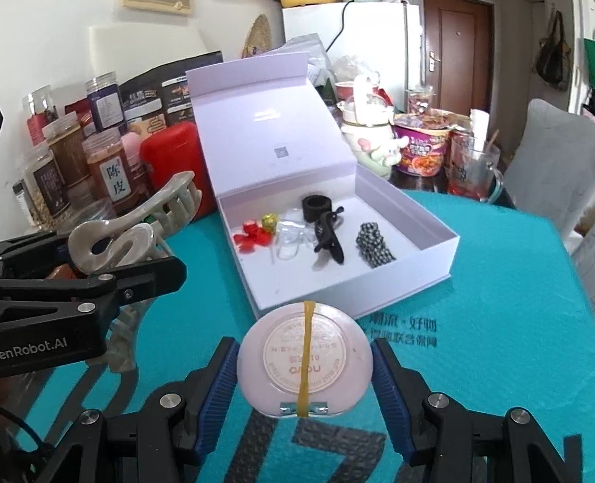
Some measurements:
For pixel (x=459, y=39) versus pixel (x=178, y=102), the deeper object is pixel (x=459, y=39).
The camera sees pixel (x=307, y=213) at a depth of 40.3 cm.
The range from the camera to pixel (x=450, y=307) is 27.0 cm.
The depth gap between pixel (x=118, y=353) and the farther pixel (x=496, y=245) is 21.0 cm.
